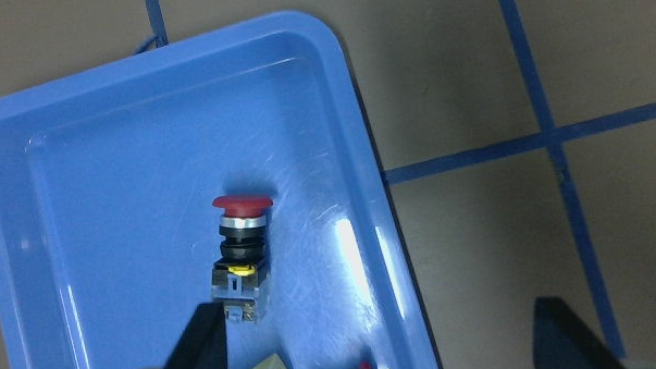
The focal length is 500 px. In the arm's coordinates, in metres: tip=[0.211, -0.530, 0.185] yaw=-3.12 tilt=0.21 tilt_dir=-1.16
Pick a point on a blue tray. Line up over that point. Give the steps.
Blue tray: pixel (112, 156)
Going straight down, the gripper lands at: (379, 244)
Offset right in the image: about -0.184 m
Offset up in the image: about 0.058 m
Image right, in the arm's axes = (cos(yaw), sin(yaw)) = (cos(-3.12), sin(-3.12)) = (-1.000, -0.022)
Image up, in the arm's axes = (-sin(yaw), cos(yaw)) = (0.022, -1.000)
Move = offset right * image right + offset up * image up = -0.184 * (-1.000, -0.022) + 0.058 * (0.022, -1.000) = (0.185, -0.054) m
Target = tip + move = (0.211, -0.530) + (0.185, -0.054) = (0.396, -0.584) m
Distance to move = sqrt(0.185^2 + (-0.054)^2) = 0.193 m
Lined up before the move (within 0.02 m)? 0.193 >= 0.02, so no
